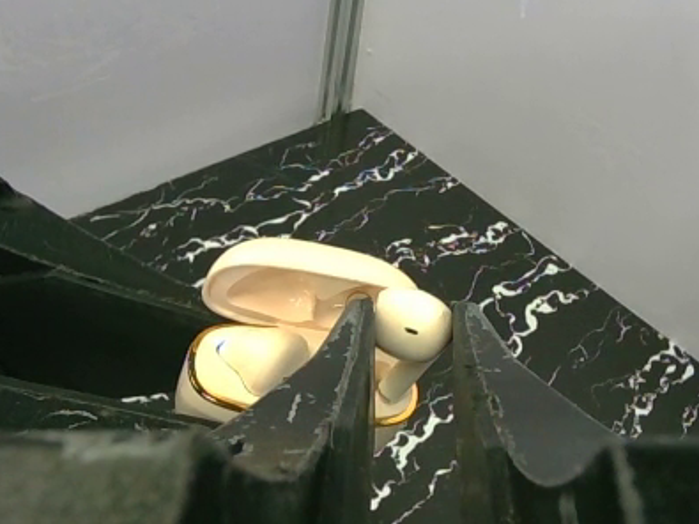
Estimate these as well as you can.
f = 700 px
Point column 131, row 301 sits 16 cm from the camera.
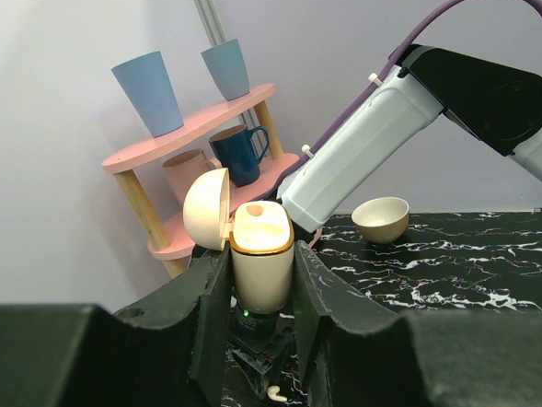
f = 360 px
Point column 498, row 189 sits 76 cm from the camera.
